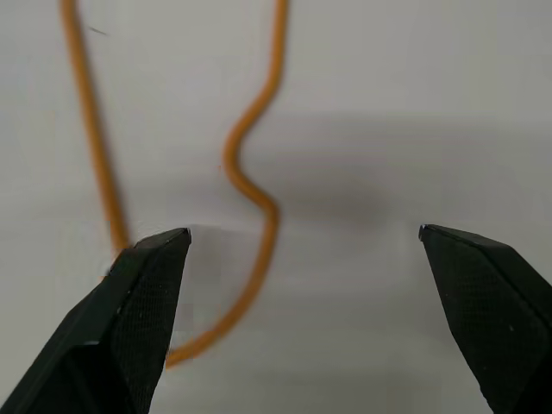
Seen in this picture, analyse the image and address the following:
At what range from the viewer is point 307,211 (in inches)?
4.54

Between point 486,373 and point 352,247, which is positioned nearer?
point 486,373

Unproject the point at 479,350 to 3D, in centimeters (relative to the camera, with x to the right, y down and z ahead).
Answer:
(4.5, 3.1, 7.3)

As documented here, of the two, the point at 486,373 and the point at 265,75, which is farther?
the point at 265,75

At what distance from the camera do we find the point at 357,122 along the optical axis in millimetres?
117

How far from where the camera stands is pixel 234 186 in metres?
0.115

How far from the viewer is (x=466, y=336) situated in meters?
0.078

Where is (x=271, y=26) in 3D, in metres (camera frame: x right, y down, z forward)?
(0.000, -0.065, 0.121)

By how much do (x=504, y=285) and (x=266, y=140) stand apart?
0.079 m

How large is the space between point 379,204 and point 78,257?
0.102m

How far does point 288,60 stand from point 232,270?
7.5 cm

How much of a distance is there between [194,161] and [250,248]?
35mm

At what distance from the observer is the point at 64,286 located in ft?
0.367

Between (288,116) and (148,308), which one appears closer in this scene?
(148,308)

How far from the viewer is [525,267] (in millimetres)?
69

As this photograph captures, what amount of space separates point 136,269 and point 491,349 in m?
0.075

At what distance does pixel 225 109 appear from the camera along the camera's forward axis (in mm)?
116

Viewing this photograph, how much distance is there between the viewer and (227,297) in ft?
0.363

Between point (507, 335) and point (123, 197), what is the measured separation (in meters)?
0.110

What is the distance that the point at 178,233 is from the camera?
0.092 m

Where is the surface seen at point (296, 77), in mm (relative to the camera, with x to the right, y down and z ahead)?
(9, -45, 117)
